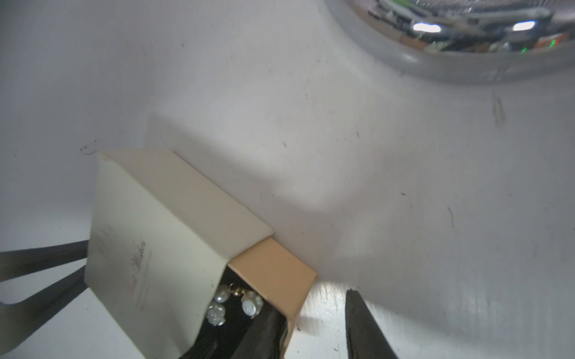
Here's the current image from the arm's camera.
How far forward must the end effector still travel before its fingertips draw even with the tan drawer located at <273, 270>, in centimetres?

0.6 centimetres

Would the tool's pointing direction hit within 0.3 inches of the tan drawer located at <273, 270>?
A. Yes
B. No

B

